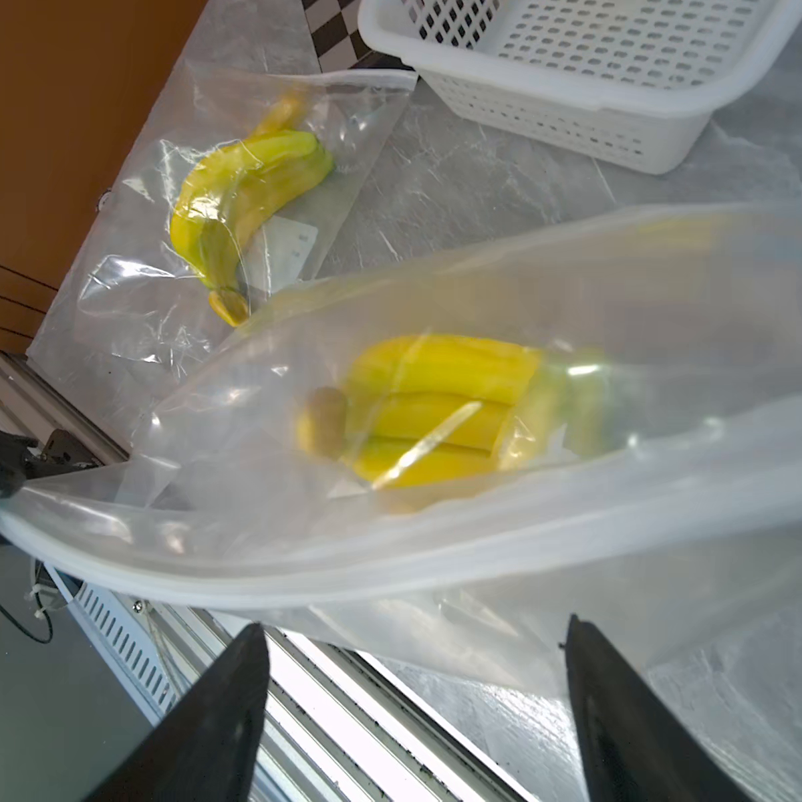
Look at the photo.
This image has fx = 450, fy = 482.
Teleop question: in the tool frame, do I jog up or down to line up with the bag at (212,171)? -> up
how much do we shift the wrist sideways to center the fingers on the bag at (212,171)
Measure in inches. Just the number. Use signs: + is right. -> -6.9
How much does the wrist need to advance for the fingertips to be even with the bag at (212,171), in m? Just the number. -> 0.348
